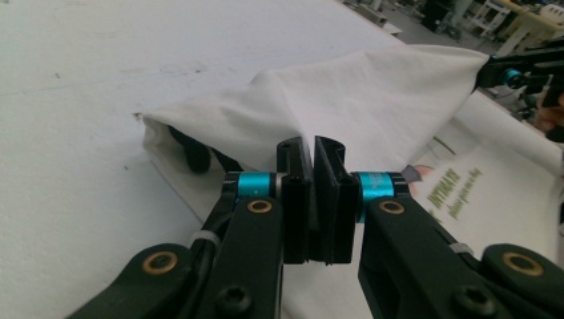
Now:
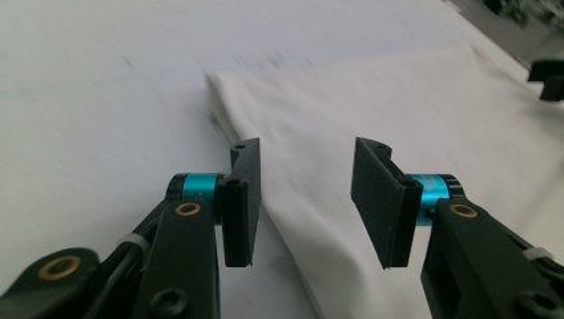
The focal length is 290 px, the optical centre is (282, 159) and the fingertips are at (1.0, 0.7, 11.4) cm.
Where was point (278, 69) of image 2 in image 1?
[202, 77]
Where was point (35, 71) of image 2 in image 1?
out of view
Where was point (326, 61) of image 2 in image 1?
[248, 68]
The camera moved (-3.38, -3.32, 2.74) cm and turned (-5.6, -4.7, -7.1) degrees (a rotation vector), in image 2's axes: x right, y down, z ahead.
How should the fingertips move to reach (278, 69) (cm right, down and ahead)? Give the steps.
Same point in image 1: (202, 77)
Lens distortion: small
Without the rotation = (202, 77) rotated by (5.6, 4.7, 7.1) degrees = (237, 39)
Disparity in x = 237 - 278 = -41 px
Pixels from centre = 237 - 282 = -45 px
Depth = (focal length · move right - pixels from centre · move ahead) / disparity = (290 · (-3.38) - (-45) · 2.74) / (-41) = (-980.2 - (-123.3)) / (-41) = -856.9 / (-41) = 20.9 cm
Right of the camera = (x - centre x) · depth / focal length = (278 - 282) · 20.9 / 290 = -0.3 cm
Down from the camera = (y - centre y) · depth / focal length = (69 - 159) · 20.9 / 290 = -6.5 cm
From the fingertips = (right, down, depth) - fingertips = (-0.3, -6.5, 20.9) - (1.0, 0.7, 11.4) = (-1.3, -7.2, 9.5) cm
Between the fingers? no
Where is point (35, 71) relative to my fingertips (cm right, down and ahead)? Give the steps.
Same point in image 1: out of view, so can't triangulate
Depth ≈ 13.6 cm
Right of the camera = (x - centre x) · depth / focal length = (35 - 282) · 13.6 / 290 = -11.6 cm
Down from the camera = (y - centre y) · depth / focal length = (71 - 159) · 13.6 / 290 = -4.1 cm
From the fingertips = (right, down, depth) - fingertips = (-11.6, -4.1, 13.6) - (1.0, 0.7, 11.4) = (-12.6, -4.8, 2.2) cm
Between the fingers? no
